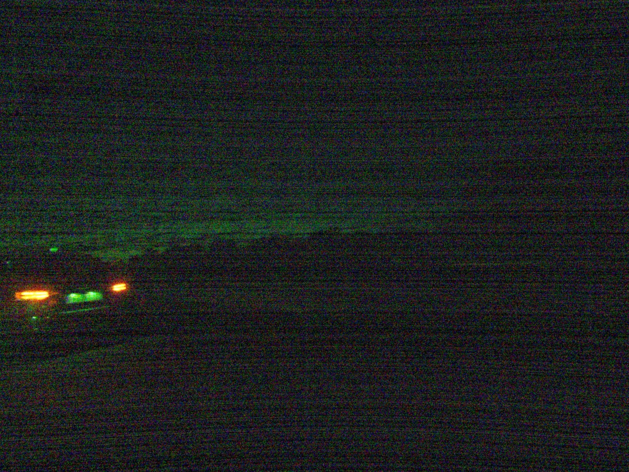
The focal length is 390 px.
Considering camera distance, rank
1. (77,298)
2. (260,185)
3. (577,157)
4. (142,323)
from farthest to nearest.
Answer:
1. (577,157)
2. (260,185)
3. (142,323)
4. (77,298)

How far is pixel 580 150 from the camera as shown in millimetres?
40743

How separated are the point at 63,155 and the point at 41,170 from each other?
533 inches

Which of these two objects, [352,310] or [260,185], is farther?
[260,185]

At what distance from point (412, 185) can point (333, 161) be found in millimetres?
7641

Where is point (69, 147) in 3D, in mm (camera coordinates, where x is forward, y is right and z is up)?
(32400, -19701, 6864)

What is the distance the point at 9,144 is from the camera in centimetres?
4590

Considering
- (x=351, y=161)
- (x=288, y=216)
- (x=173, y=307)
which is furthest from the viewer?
(x=288, y=216)

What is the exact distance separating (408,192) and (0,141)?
48.8 meters

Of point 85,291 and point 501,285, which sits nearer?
point 85,291

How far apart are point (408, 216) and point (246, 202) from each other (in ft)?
34.9

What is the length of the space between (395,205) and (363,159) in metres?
2.76

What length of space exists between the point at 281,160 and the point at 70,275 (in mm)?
16487

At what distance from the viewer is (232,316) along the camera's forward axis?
28.7 feet

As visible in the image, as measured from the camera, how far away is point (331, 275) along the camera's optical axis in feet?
53.6

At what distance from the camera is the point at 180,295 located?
28.2 feet

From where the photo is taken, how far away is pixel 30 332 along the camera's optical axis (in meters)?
5.11

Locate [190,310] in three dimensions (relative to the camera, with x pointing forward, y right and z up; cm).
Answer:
(993, -312, -181)

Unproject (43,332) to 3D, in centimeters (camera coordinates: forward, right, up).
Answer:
(509, -345, -118)

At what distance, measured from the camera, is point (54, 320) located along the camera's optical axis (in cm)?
504

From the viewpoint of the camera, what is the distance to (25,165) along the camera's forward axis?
127ft

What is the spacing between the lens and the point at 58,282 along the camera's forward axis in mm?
5259

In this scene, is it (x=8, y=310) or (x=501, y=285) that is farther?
(x=501, y=285)
